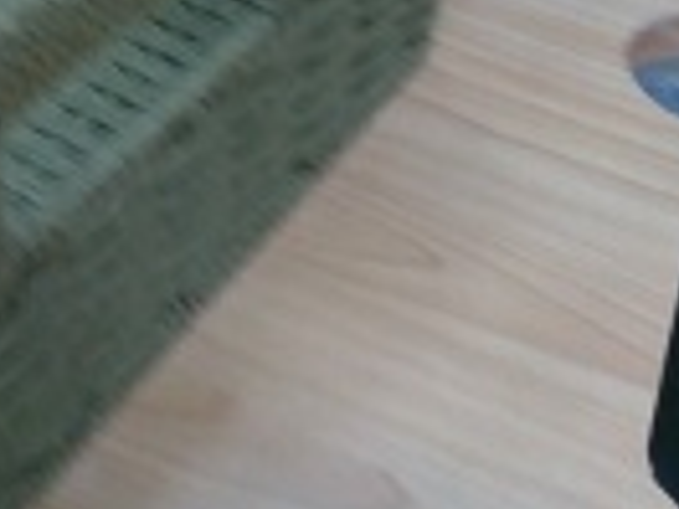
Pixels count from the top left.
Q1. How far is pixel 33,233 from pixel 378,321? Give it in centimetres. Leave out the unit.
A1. 10.2

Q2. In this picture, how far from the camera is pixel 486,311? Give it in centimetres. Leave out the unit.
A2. 27.1

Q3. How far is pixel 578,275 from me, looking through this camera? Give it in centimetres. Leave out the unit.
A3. 28.0

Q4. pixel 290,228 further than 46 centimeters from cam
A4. No.

